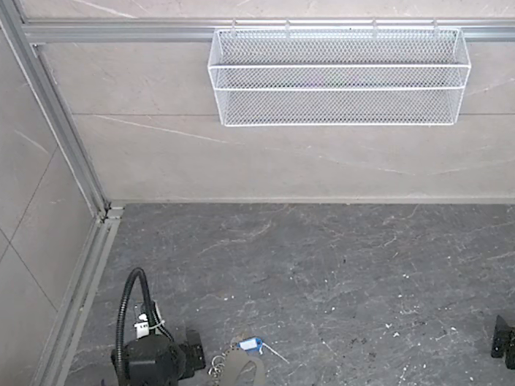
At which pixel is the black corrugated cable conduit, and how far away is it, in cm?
(155, 324), 81.4 cm
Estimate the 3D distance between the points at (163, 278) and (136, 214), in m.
0.20
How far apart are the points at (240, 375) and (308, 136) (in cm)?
51.3
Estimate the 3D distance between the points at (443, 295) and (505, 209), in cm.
29.7
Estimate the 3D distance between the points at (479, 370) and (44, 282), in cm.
84.1
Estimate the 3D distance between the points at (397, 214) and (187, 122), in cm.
49.7
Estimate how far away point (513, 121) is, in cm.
110.3
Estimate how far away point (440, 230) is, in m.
1.19
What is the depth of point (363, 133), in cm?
112.0
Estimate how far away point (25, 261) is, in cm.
97.5
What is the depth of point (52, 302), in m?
1.07
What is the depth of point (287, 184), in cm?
123.1
